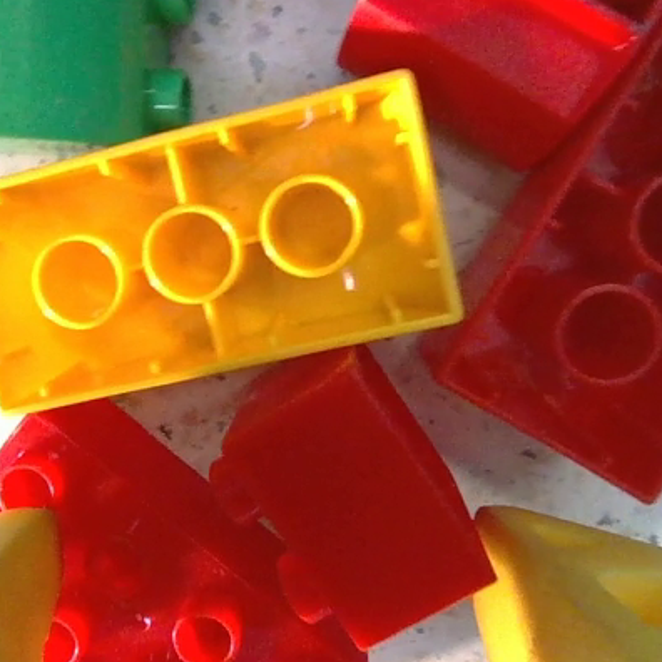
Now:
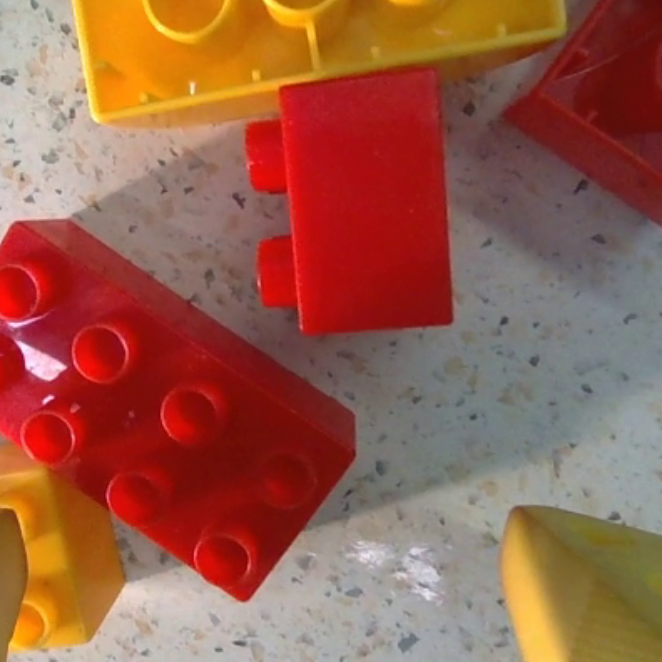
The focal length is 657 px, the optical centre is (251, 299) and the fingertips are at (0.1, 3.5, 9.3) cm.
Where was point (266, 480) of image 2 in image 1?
out of view
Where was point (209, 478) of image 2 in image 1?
out of view
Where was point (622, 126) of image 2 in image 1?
[535, 384]
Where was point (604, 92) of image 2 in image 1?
[514, 350]
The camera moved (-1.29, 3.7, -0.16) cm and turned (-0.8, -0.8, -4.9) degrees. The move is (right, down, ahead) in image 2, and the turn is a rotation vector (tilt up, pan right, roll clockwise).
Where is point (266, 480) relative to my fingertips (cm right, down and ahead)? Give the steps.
Match in image 1: out of view, so can't triangulate
Estimated depth ≈ 9.6 cm
Right of the camera = (x − centre x) × depth ÷ focal length = (266 − 251) × 9.6 ÷ 657 = 0.2 cm
Down from the camera = (y − centre y) × depth ÷ focal length = (480 − 299) × 9.6 ÷ 657 = 2.6 cm
From the fingertips = (right, down, depth) − fingertips = (0.2, 2.6, 9.6) − (0.1, 3.5, 9.3) = (0.1, -0.9, 0.3) cm
Between the fingers? maybe
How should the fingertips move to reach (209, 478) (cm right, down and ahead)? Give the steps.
Match in image 1: out of view, so can't triangulate
Estimated depth ≈ 9.9 cm
Right of the camera = (x − centre x) × depth ÷ focal length = (209 − 251) × 9.9 ÷ 657 = -0.6 cm
Down from the camera = (y − centre y) × depth ÷ focal length = (478 − 299) × 9.9 ÷ 657 = 2.7 cm
From the fingertips = (right, down, depth) − fingertips = (-0.6, 2.7, 9.9) − (0.1, 3.5, 9.3) = (-0.7, -0.8, 0.6) cm
Between the fingers? maybe
